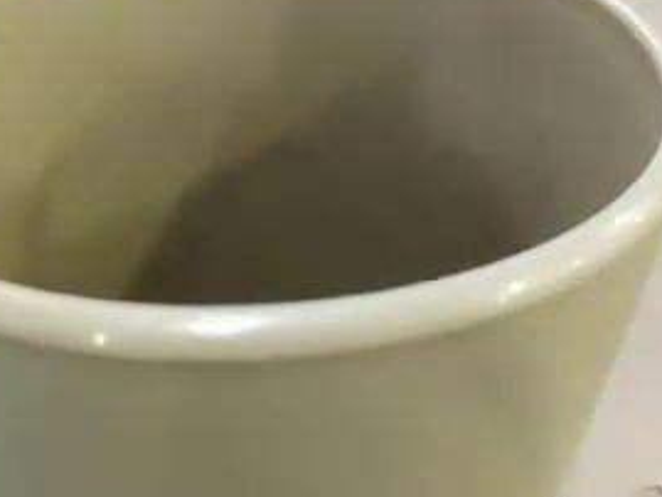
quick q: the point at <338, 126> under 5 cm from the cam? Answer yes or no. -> no
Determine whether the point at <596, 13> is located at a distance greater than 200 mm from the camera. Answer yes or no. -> no
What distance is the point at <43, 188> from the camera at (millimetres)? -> 113 mm
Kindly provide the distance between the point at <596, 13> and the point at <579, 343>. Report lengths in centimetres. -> 4.1 cm
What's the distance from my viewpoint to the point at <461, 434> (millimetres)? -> 64 mm
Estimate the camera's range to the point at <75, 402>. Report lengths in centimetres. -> 5.7 cm
